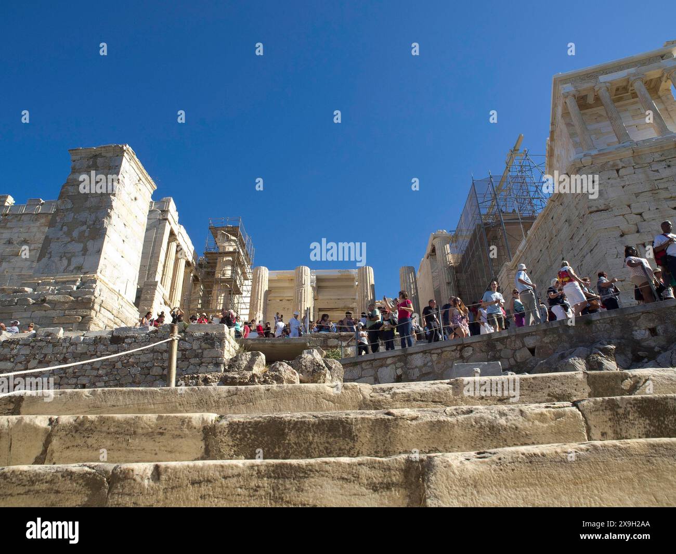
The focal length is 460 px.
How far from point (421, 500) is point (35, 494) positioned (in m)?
2.14

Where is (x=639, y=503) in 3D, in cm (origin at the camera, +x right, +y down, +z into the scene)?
(151, 114, 232)

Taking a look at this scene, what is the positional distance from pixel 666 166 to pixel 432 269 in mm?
13314

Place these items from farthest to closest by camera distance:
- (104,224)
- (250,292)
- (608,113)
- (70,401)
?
(250,292)
(608,113)
(104,224)
(70,401)

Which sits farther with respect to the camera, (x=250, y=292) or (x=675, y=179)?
(x=250, y=292)

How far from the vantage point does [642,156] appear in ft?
41.7

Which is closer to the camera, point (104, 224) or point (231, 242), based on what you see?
point (104, 224)

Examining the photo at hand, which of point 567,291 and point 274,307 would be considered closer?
point 567,291

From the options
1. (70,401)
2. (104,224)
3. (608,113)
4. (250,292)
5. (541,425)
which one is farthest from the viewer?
(250,292)

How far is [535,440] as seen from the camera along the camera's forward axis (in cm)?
294

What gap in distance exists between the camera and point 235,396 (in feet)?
13.0

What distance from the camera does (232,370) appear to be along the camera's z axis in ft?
25.3

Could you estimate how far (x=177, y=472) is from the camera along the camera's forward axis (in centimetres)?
259

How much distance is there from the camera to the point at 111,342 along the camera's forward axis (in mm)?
9836

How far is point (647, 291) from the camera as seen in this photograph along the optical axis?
27.2 feet

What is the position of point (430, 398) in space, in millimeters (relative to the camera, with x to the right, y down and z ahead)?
(768, 1009, 3857)

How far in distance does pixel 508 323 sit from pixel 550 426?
9246 millimetres

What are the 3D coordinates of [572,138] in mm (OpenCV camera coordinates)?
(7279, -4314, 14398)

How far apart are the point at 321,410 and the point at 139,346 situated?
707 centimetres

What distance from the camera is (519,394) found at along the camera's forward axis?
12.4 feet

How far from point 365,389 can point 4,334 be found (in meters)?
9.29

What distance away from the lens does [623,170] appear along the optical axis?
12602mm

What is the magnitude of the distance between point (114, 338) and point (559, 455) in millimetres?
9481
